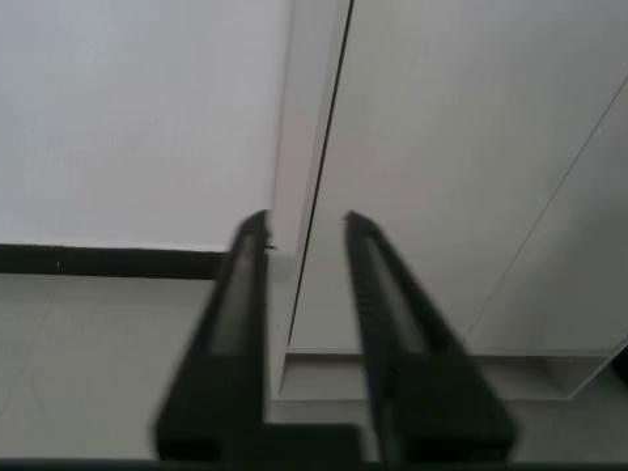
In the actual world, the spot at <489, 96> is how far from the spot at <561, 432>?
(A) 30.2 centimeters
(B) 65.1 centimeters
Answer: (B) 65.1 centimeters
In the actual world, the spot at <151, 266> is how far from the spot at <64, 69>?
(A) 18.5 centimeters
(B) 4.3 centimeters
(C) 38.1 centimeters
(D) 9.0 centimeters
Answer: (C) 38.1 centimeters
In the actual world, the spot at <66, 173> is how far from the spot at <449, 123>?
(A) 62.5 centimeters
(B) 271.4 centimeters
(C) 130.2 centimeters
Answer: (A) 62.5 centimeters
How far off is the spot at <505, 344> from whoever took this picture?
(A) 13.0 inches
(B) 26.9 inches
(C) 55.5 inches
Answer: (B) 26.9 inches
